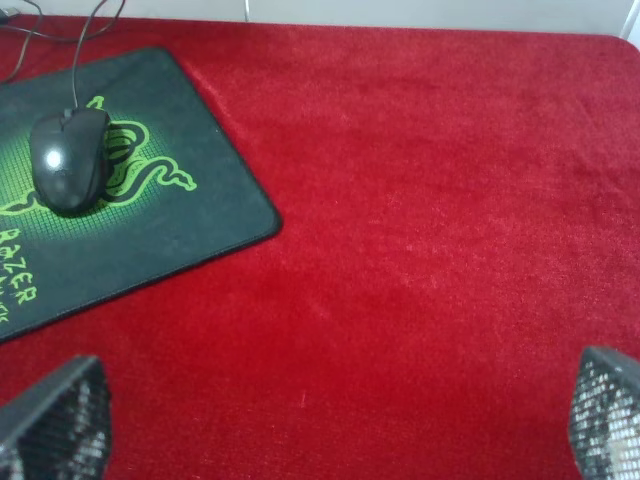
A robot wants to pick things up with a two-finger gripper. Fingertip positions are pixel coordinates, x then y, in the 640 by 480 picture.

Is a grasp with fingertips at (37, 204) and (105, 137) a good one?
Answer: No

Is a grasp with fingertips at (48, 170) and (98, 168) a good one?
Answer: No

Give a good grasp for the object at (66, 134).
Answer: [[25, 165], [123, 160]]

